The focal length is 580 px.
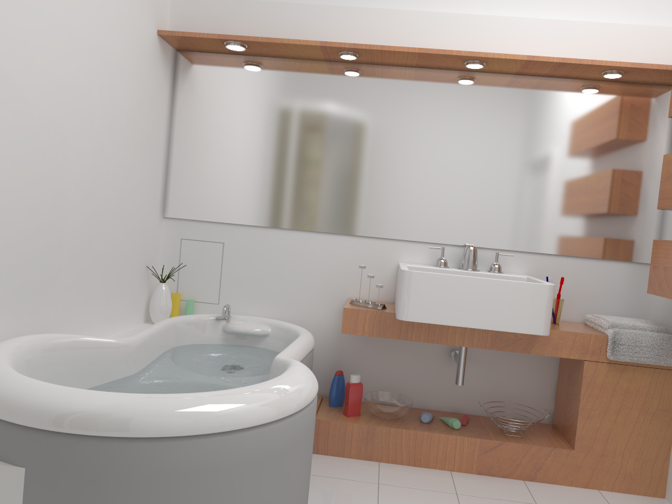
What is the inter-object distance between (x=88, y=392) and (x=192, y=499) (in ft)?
1.13

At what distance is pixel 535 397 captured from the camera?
9.87 feet

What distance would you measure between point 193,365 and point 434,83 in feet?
5.96

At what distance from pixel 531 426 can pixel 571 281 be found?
0.76 meters

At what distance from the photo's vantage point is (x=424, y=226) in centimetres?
301

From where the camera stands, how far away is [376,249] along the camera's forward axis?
3048mm

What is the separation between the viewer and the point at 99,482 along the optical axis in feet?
4.21

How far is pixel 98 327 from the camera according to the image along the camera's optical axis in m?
2.52

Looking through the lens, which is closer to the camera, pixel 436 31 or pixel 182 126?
pixel 436 31

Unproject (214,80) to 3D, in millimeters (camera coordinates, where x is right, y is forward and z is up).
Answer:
(-640, 3076, 907)

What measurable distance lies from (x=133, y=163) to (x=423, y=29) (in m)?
1.53

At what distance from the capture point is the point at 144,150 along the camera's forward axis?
9.21 feet

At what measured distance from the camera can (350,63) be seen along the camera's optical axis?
9.88 ft

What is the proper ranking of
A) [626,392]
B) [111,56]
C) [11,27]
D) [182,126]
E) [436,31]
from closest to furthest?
1. [11,27]
2. [111,56]
3. [626,392]
4. [436,31]
5. [182,126]

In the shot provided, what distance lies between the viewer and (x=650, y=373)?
2.61 m

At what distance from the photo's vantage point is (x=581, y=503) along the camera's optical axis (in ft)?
8.17

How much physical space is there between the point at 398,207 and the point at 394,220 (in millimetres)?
73

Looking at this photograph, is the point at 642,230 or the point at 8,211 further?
the point at 642,230

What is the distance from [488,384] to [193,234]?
5.74ft

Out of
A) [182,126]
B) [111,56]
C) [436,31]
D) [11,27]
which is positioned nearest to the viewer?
[11,27]

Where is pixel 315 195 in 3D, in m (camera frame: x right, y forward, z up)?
(-0.11, 3.05, 0.30)

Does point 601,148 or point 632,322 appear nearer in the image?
point 632,322

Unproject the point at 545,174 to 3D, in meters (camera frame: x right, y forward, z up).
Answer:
(1.06, 2.95, 0.39)
